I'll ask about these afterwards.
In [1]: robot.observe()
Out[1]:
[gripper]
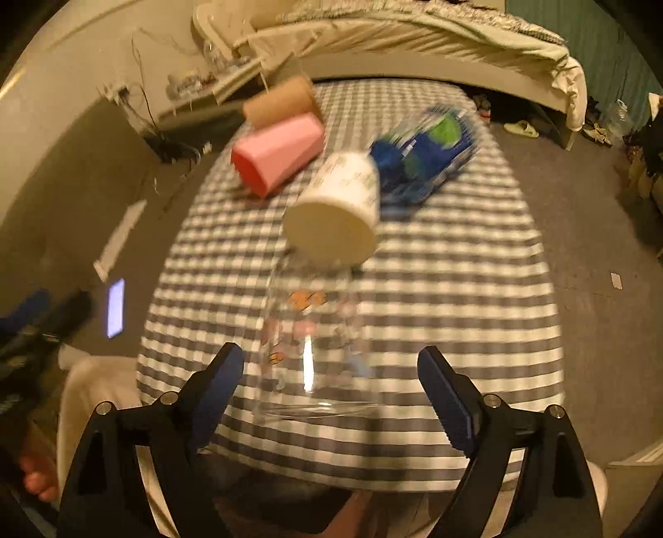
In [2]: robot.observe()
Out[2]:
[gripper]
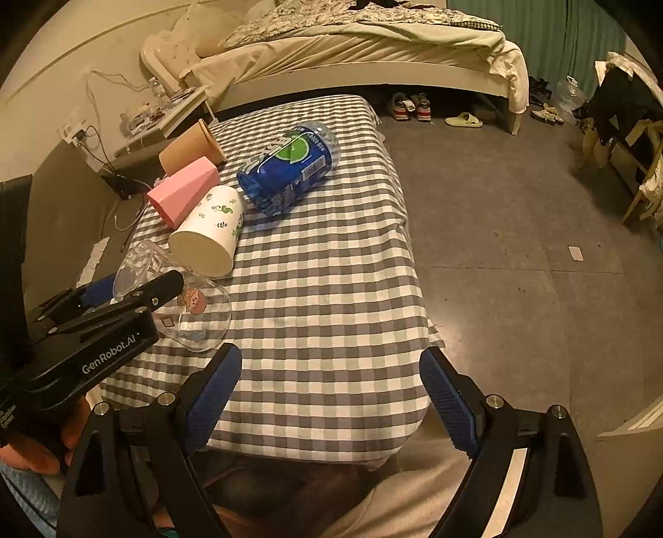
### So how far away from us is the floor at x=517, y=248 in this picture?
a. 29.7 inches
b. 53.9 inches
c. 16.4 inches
a.

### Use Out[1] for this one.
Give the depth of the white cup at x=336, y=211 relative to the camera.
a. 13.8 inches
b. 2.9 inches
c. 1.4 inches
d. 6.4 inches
d.

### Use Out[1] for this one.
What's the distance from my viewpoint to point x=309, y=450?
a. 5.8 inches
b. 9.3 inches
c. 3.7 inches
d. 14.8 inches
a.

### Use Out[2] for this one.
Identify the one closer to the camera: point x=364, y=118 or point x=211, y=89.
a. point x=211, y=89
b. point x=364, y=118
b.

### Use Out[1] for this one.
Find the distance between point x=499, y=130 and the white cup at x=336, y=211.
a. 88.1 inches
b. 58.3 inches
b.

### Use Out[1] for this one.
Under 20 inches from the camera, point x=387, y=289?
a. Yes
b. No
a.

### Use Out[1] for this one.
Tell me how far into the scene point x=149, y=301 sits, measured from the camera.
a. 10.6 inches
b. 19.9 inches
b.

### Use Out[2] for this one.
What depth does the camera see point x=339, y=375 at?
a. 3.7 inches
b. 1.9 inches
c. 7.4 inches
c.

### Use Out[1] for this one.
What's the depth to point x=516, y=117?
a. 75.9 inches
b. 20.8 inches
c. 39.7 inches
c.

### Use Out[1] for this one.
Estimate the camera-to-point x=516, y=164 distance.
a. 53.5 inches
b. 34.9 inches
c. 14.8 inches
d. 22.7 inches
b.

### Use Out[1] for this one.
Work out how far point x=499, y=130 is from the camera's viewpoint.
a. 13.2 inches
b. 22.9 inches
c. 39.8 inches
c.

